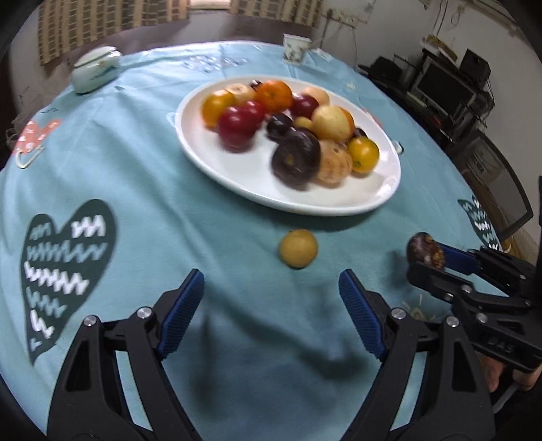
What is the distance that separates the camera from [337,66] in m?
0.487

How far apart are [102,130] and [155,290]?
237 millimetres

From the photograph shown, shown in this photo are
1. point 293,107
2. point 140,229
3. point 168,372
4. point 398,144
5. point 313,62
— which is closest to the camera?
point 168,372

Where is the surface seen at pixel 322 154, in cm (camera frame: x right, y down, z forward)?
(4.5, -5.7, 17.1)

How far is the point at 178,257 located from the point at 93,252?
7.8 centimetres

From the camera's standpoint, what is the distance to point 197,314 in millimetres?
119

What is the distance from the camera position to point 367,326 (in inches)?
2.94

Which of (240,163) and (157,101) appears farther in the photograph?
(157,101)

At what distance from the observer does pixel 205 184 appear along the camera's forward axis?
0.572ft

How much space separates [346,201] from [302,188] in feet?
0.143

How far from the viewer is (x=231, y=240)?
0.497ft

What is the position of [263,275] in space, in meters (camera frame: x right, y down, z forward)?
(-0.005, 0.038, 0.141)

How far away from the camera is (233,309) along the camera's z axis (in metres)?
0.125

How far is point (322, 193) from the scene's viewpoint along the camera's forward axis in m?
0.187

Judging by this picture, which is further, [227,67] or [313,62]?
[313,62]

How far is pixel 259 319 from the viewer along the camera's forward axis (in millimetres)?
124

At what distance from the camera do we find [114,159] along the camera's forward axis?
0.562ft

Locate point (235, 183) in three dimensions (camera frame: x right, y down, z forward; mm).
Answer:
(-24, -25, 137)

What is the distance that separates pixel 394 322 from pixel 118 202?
0.211 metres

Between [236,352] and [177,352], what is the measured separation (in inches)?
1.52

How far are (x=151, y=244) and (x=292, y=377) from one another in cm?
13.6

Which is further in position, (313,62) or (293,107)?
(313,62)

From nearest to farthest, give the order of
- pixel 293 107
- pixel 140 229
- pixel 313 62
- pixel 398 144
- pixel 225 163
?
pixel 140 229 < pixel 225 163 < pixel 293 107 < pixel 398 144 < pixel 313 62
